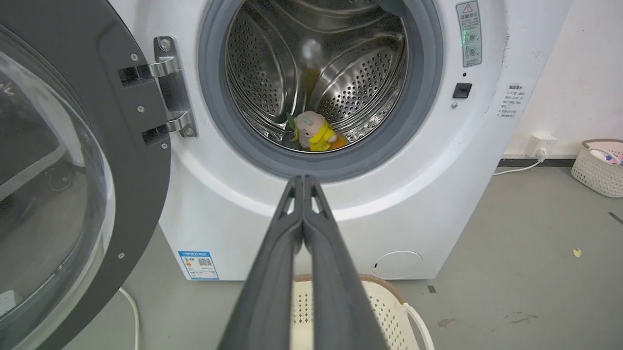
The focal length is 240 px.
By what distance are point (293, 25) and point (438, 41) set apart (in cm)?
44.3

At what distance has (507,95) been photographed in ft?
1.065

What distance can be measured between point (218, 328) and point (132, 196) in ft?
1.256

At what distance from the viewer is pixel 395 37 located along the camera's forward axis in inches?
25.32

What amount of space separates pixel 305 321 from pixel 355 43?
708mm

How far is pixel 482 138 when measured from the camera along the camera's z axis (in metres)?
0.361

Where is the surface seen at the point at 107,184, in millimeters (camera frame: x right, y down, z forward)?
(-205, 15, 238)

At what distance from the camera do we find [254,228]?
0.468 meters

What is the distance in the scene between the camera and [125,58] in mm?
252

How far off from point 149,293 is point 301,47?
75.1 cm

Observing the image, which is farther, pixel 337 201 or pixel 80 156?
pixel 337 201

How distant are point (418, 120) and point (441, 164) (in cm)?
9.2

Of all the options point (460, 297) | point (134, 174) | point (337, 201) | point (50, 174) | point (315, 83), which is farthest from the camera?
point (315, 83)

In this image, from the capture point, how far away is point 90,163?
241mm

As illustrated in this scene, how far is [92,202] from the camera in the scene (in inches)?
9.86

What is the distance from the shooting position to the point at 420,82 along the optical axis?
1.106 ft

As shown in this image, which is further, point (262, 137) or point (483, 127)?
point (262, 137)

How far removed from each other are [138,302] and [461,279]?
2.659ft

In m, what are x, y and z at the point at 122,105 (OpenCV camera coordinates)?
(-0.208, -0.072, 0.261)

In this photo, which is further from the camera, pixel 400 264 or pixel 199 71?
pixel 400 264

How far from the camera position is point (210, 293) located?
576mm

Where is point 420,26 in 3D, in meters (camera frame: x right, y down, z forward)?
(0.141, -0.181, 0.293)

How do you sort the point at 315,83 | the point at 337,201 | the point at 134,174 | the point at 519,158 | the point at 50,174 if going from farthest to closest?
1. the point at 519,158
2. the point at 315,83
3. the point at 337,201
4. the point at 134,174
5. the point at 50,174
